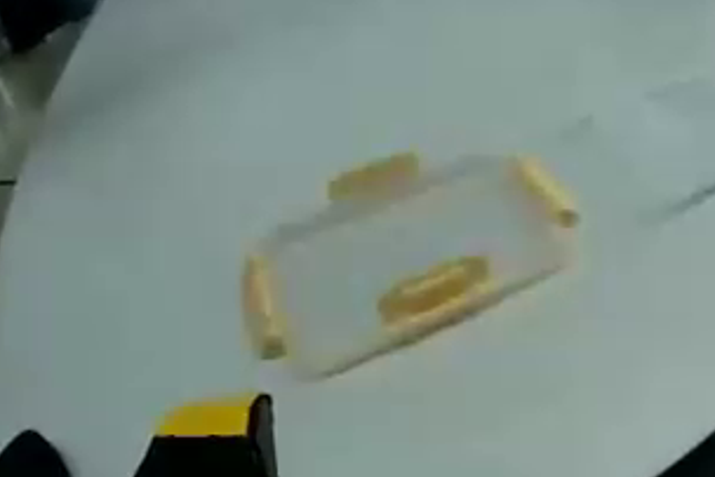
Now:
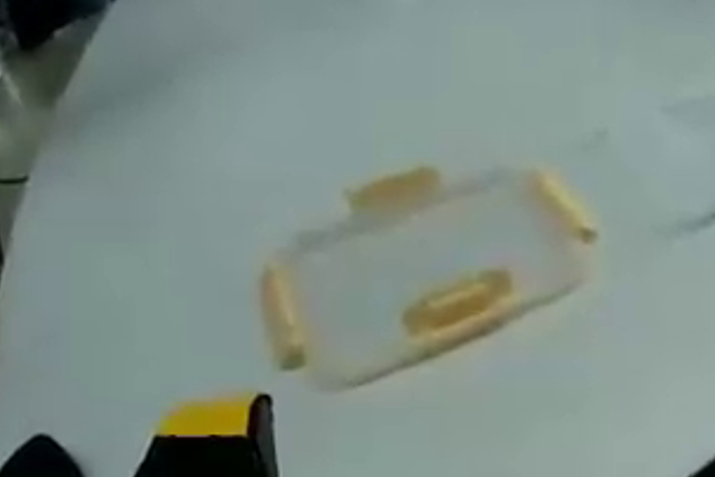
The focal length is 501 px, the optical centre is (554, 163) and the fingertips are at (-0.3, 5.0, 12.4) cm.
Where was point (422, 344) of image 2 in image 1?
[398, 331]
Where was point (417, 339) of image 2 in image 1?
[393, 326]
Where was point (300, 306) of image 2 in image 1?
[279, 296]
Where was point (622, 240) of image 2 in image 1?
[604, 225]
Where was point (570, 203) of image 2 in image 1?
[551, 189]
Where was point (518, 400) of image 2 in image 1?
[497, 387]
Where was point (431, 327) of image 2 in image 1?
[407, 314]
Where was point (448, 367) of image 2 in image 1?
[425, 354]
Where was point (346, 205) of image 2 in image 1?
[326, 195]
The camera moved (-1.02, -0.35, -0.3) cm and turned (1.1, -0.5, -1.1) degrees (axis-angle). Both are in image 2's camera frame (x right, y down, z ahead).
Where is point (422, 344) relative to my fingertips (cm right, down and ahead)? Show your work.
In image 1: (398, 331)
Lens distortion: too large to triangulate
Depth by eye ≈ 23.7 cm
Right of the camera ≈ -6.8 cm
Down from the camera ≈ 9.2 cm
From the fingertips = (right, down, depth) - fingertips = (-6.8, 9.2, 23.7) - (-0.3, 5.0, 12.4) = (-6.5, 4.2, 11.3) cm
If I closed now, would that point be between the fingertips? no
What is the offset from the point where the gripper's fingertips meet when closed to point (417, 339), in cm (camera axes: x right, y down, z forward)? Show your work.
In image 1: (393, 326)
Lens distortion: too large to triangulate
Depth by eye ≈ 23.5 cm
Right of the camera ≈ -6.9 cm
Down from the camera ≈ 8.9 cm
From the fingertips = (right, down, depth) - fingertips = (-6.9, 8.9, 23.5) - (-0.3, 5.0, 12.4) = (-6.6, 3.9, 11.1) cm
If I closed now, would that point be between the fingertips? no
